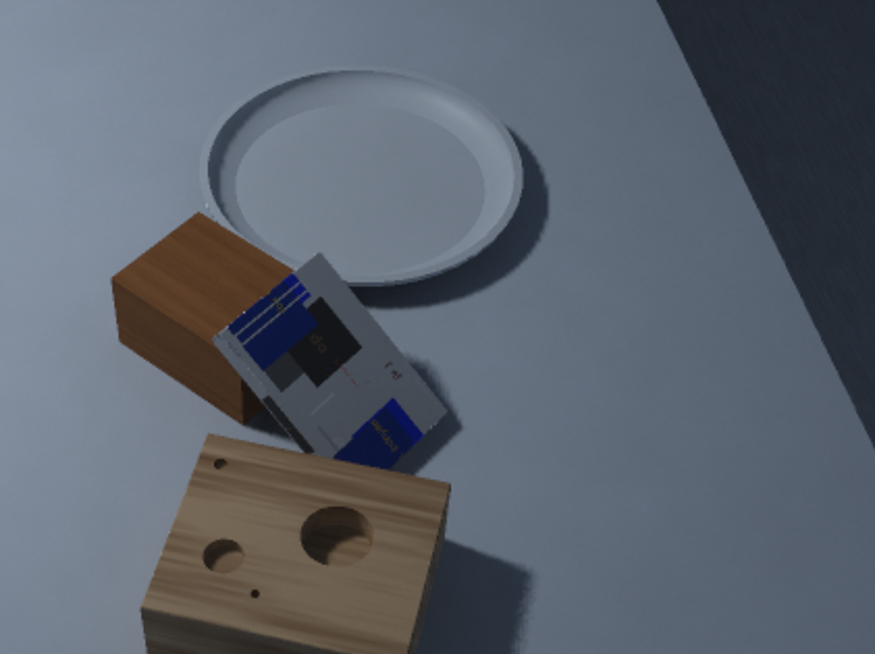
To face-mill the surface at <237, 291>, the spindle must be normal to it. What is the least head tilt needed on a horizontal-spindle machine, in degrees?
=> 90
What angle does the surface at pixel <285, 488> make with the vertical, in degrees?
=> 90
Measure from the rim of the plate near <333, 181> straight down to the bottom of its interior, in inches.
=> 0.5
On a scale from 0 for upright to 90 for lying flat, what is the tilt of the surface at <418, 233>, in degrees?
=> 90
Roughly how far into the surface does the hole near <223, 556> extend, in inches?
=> 0.2
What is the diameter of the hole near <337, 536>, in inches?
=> 1.3
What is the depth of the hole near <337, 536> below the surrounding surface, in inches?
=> 0.6
